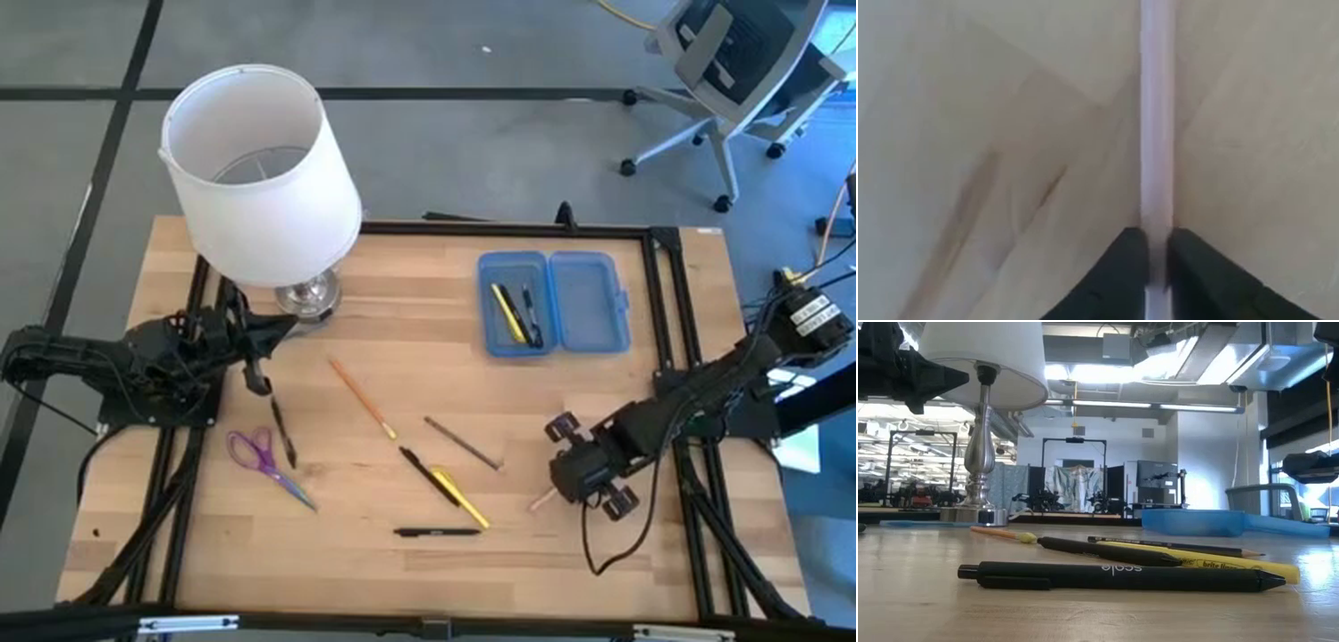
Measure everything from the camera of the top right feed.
Measured from the fingertips, the thin pale pencil at column 1157, row 107 is 3.8 cm away.
